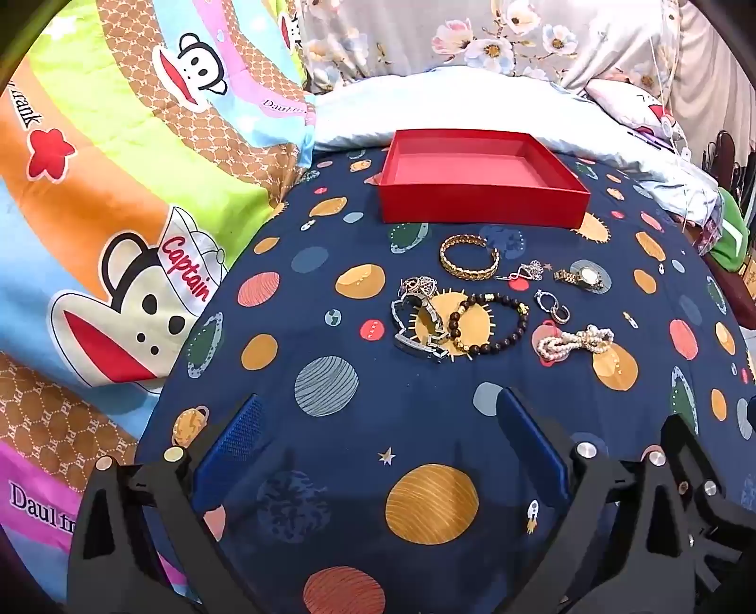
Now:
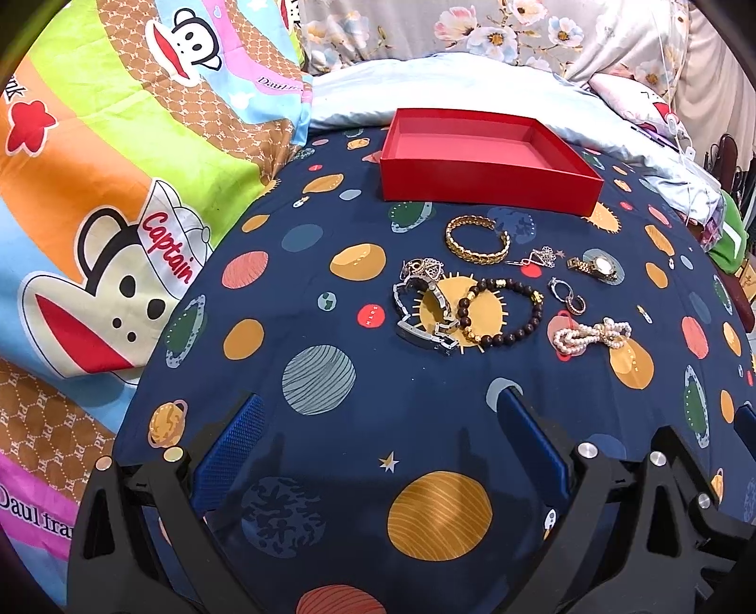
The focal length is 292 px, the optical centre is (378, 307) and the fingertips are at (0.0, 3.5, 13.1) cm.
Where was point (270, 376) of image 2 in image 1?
[283, 383]
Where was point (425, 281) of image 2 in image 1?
[419, 298]
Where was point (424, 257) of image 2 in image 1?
[419, 275]
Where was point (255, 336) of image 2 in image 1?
[269, 349]
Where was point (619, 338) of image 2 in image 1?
[602, 343]
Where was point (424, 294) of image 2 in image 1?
[419, 309]
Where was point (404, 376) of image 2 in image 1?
[401, 382]
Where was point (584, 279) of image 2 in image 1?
[570, 289]
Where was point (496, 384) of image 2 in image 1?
[484, 388]
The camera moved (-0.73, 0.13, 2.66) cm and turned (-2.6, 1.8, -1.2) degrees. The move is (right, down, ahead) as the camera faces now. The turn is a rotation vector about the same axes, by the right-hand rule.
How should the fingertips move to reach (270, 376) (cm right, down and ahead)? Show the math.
In image 1: (283, 383)
Lens distortion: small
With the camera's turn undone = (283, 383) rotated by (2.6, -1.8, 1.2) degrees = (272, 368)
Shift in y = 368 - 376 = -8 px, too small to triangulate
Depth: about 18.0 cm
Right of the camera: about -7.1 cm
Down from the camera: about 4.6 cm
From the fingertips = (right, down, depth) - fingertips = (-7.1, 4.6, 18.0) - (0.0, 3.5, 13.1) = (-7.1, 1.1, 4.9) cm
Between the fingers? no
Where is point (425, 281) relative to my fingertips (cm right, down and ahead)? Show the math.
In image 1: (419, 298)
Lens distortion: small
With the camera's turn undone = (419, 298) rotated by (2.6, -1.8, 1.2) degrees = (410, 286)
Shift in x = 410 - 425 = -15 px
Pixels from centre = 410 - 378 = 32 px
Depth = (focal length * move right - pixels from centre * move ahead) / shift = (292 * (-0.73) - 32 * 2.66) / (-15) = (-213.16 - 85.12) / (-15) = -298.28 / (-15) = 19.9 cm
Right of the camera = (x - centre x) * depth / focal length = (425 - 378) * 19.9 / 292 = 3.2 cm
Down from the camera = (y - centre y) * depth / focal length = (281 - 307) * 19.9 / 292 = -1.8 cm
From the fingertips = (right, down, depth) - fingertips = (3.2, -1.8, 19.9) - (0.0, 3.5, 13.1) = (3.2, -5.3, 6.8) cm
Between the fingers? no
